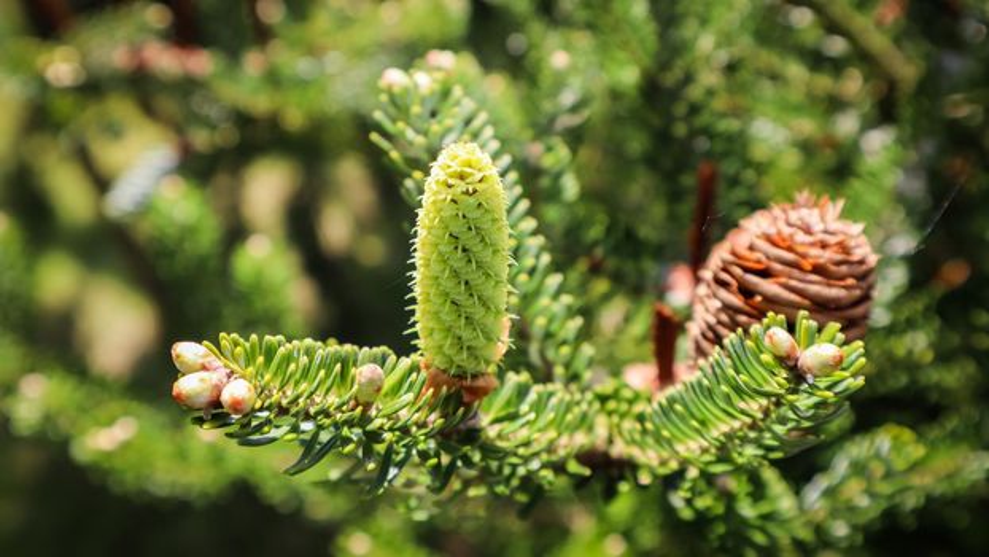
- Along its longest axis, how long is the fir branch at pixel (533, 414) (inches)?
- 6 inches
- Before I do anything, I need to know how wide the brown pine cone at pixel (784, 272) is. (in inches)
- 2 inches
- Find the distance between the reddish brown stem at pixel (701, 212) and the camera. (in inches)
- 15 inches
- Now find how far the fir branch at pixel (533, 414) is from the brown pine cone at pixel (784, 272). (in inches)
- 3 inches
